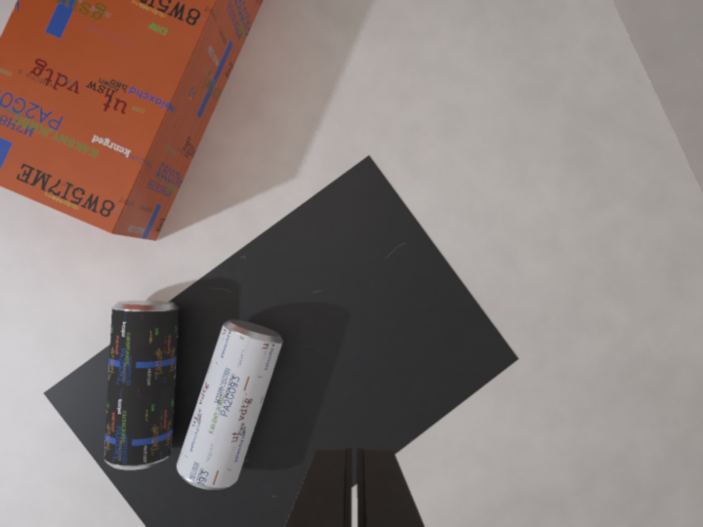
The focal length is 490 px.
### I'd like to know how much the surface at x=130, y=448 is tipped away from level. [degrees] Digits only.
5

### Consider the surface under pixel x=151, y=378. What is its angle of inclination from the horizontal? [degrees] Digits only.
35

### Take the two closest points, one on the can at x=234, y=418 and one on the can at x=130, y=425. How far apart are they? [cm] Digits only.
0.8

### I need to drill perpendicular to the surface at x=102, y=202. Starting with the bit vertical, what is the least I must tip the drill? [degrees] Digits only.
0

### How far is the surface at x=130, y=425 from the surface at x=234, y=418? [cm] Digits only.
8.3

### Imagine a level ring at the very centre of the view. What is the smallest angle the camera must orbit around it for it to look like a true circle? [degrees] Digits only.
3

